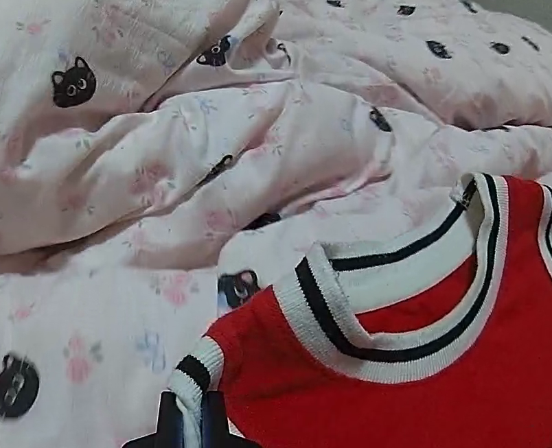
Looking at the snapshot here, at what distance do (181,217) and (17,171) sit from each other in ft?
0.32

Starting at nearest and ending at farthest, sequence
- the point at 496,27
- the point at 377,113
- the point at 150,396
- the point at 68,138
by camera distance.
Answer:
the point at 150,396 < the point at 68,138 < the point at 377,113 < the point at 496,27

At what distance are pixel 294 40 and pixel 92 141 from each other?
0.26 meters

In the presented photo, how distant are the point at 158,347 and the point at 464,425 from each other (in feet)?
0.43

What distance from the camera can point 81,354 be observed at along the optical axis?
0.17 m

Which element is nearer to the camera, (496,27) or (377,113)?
(377,113)

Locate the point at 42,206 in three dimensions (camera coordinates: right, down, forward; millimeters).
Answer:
(-122, -13, 199)

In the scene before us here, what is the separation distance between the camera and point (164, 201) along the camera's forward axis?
239 mm

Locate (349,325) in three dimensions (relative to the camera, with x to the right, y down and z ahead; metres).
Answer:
(0.025, 0.033, 0.136)

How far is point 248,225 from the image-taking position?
26.1 cm

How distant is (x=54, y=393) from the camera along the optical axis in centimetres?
15.7

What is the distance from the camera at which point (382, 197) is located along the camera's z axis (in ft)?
0.83

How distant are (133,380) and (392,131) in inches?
10.49

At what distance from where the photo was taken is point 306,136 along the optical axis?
0.27 m

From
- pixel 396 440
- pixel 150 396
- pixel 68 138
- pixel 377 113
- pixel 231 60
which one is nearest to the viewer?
pixel 396 440

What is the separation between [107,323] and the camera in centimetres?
17.4

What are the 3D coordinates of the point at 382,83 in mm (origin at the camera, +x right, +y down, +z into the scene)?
(103, -133, 375)

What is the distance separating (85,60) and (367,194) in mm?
198

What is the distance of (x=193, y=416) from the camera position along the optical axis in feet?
0.34

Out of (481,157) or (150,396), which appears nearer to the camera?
(150,396)

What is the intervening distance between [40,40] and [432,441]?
0.25 metres

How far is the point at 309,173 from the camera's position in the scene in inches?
10.64
